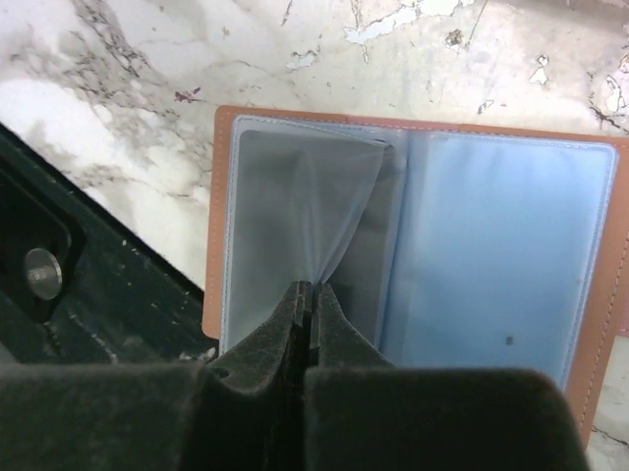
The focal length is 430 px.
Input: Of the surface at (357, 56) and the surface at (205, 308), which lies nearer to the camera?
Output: the surface at (357, 56)
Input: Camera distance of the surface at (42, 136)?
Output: about 23.7 centimetres
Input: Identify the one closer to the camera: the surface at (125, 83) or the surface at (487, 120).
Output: the surface at (487, 120)
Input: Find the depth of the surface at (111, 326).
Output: about 23.7 centimetres
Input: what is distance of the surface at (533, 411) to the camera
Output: about 3.0 centimetres
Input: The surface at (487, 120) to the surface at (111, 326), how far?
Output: about 21.4 centimetres
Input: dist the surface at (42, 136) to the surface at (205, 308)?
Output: about 13.5 centimetres
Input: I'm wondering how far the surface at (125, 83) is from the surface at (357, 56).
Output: about 11.7 centimetres
